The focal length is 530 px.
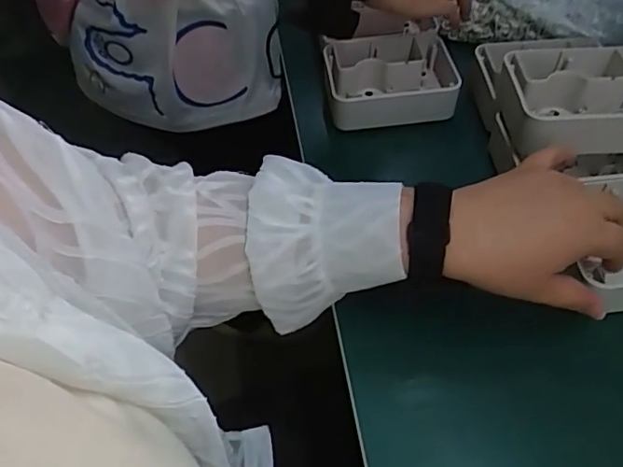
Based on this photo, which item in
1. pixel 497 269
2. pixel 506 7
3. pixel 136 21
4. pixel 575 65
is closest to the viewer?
pixel 497 269

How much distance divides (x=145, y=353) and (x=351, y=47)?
43.3 centimetres

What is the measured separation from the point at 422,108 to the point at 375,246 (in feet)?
0.810

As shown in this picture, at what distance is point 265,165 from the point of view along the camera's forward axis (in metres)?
0.376

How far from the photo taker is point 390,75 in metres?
0.565

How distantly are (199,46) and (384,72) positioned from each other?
0.198m

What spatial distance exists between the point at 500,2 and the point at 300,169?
374 millimetres

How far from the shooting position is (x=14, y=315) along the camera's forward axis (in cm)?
20.8

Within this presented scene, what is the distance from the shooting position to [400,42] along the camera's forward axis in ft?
1.959

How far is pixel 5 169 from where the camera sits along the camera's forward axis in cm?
24.8

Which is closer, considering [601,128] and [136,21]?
[601,128]

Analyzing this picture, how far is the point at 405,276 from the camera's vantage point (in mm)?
359

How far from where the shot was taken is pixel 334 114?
53.5 cm

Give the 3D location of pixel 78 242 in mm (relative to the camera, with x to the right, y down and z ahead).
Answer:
(-119, 5, 273)

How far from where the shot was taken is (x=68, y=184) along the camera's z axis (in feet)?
0.884

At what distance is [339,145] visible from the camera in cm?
56.2

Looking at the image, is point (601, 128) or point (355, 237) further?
point (601, 128)

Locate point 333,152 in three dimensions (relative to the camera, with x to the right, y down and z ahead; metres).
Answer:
(0.023, -0.086, 0.570)

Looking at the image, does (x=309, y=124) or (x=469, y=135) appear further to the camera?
(x=309, y=124)

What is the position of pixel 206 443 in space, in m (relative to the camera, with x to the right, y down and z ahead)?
(-0.065, 0.130, 0.331)

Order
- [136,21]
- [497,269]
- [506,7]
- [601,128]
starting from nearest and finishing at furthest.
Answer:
1. [497,269]
2. [601,128]
3. [136,21]
4. [506,7]

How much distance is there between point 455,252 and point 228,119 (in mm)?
383

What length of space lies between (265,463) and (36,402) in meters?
0.337
